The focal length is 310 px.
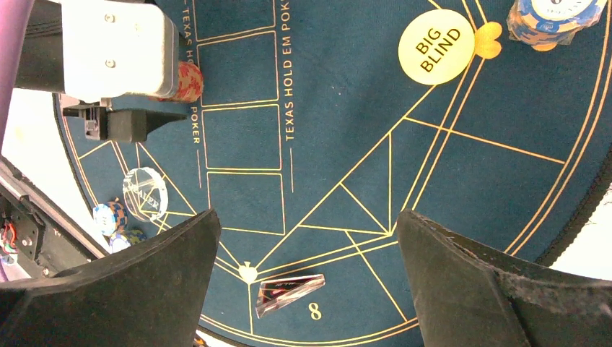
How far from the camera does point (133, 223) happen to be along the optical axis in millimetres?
385

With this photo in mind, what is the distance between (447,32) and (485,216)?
5.28 inches

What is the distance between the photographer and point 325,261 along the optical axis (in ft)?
0.940

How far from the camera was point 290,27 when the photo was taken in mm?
265

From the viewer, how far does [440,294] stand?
0.100 meters

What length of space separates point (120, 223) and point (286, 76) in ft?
0.918

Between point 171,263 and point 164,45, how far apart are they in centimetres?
10.4

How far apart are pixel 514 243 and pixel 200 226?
0.218 metres

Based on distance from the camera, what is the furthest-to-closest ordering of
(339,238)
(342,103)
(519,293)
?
(339,238) > (342,103) > (519,293)

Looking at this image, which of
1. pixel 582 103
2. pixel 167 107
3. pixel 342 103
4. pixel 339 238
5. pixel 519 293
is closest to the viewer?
pixel 519 293

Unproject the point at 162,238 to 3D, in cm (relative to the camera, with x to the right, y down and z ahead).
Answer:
(-4.9, 2.0, 10.4)

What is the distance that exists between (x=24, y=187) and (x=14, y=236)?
0.285 ft

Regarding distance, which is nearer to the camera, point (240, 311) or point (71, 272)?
point (71, 272)

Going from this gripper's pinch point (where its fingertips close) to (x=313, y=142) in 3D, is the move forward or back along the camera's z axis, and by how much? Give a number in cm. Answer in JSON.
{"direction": "forward", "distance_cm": 12.3}

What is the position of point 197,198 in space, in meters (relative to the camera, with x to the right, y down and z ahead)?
(-0.121, 0.023, 0.337)

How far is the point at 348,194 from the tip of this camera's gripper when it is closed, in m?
0.124

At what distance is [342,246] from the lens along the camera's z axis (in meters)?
0.278

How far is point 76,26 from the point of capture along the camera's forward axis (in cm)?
14.0

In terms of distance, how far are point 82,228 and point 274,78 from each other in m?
0.371

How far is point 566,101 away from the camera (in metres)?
0.199

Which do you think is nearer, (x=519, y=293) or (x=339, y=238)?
(x=519, y=293)

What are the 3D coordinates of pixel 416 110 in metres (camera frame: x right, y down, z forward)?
(0.081, -0.050, 0.235)

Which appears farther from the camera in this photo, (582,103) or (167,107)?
(167,107)

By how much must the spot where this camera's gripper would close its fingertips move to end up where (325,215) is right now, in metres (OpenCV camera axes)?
(0.015, 0.016, 0.130)

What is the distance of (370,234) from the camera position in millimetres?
266

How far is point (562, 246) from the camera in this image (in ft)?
0.697

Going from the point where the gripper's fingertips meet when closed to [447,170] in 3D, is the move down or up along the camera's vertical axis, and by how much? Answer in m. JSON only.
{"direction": "up", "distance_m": 0.023}
